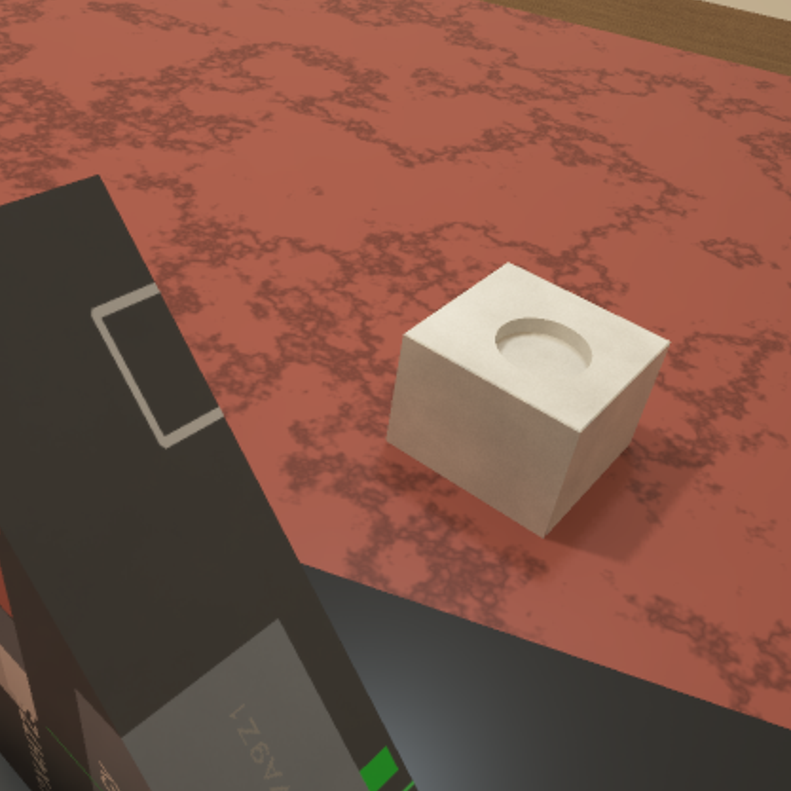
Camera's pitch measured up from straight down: 50 degrees
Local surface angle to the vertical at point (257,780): 45 degrees
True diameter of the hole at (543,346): 32 mm
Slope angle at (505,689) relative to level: 0 degrees
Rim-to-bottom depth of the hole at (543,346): 6 mm
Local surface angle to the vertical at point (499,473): 0 degrees
